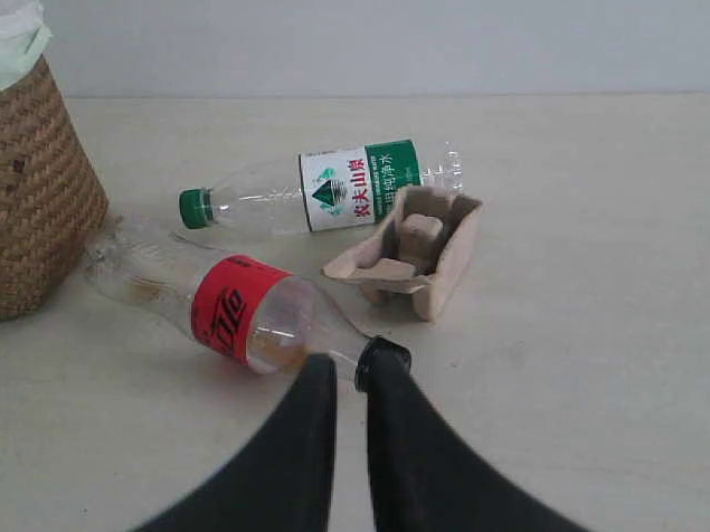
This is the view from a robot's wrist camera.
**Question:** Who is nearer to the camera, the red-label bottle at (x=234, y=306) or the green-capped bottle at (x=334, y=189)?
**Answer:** red-label bottle

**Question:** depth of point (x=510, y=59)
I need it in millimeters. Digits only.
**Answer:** 602

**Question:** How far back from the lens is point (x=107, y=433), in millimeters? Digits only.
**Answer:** 327

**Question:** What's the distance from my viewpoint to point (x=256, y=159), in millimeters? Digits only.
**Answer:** 570

